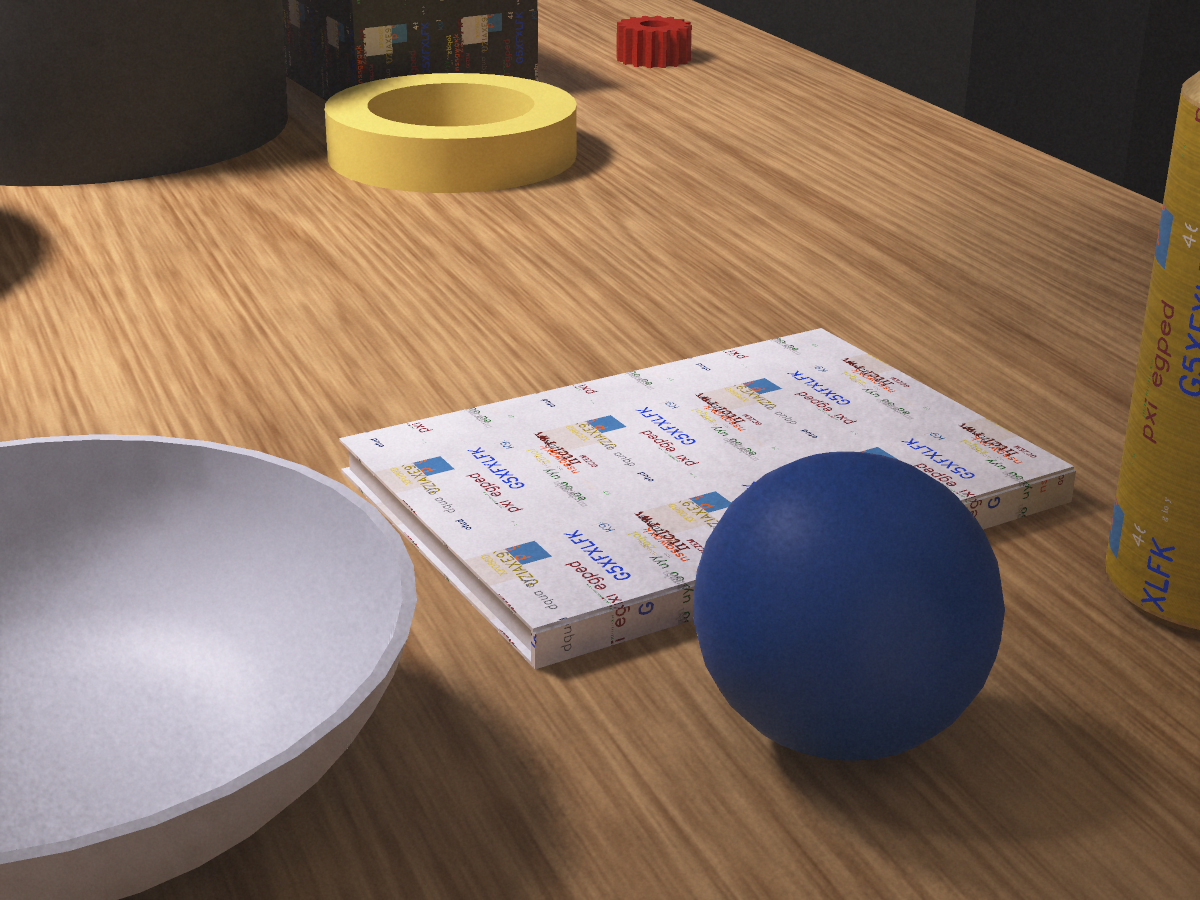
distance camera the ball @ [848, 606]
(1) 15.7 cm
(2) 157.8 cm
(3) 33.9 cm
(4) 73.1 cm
(3)
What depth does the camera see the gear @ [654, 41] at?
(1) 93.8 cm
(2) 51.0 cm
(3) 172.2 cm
(1)
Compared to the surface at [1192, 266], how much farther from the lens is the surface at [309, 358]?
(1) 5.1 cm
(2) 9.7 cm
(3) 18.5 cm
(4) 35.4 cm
(3)
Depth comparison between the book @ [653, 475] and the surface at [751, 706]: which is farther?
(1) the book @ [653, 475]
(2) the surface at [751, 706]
(1)
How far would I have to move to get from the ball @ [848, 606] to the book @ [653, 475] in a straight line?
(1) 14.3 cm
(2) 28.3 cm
(1)
